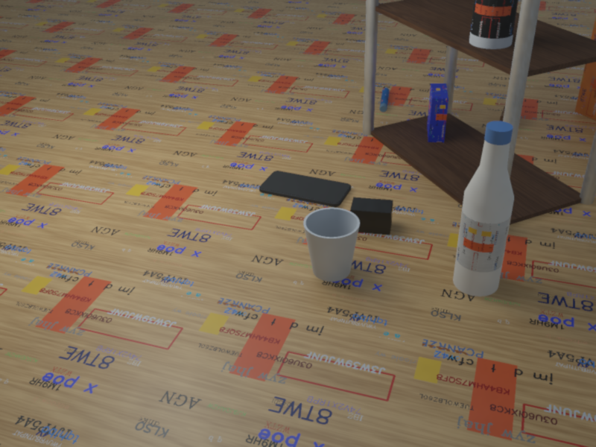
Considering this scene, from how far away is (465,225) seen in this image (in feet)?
2.67

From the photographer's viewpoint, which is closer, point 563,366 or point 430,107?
point 563,366

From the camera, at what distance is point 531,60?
88.6 centimetres

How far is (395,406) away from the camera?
70.6 centimetres

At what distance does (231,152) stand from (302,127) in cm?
16.8

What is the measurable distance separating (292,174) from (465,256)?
0.39 metres

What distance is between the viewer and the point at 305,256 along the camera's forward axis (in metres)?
0.94

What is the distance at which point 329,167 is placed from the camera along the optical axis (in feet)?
3.82

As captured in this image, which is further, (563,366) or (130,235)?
(130,235)

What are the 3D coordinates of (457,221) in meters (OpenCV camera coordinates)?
(0.247, -0.003, 1.006)

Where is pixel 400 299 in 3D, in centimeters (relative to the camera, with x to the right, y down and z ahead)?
(13.5, 10.1, 85.5)

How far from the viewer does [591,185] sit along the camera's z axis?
1.02 meters

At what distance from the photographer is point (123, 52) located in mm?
1737

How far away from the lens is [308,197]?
1.06m

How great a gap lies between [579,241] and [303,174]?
18.21 inches

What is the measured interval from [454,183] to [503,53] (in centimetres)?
24.7

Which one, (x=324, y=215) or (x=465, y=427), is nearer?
(x=465, y=427)

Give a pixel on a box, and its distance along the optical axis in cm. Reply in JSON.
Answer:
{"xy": [437, 112], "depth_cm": 118.5}
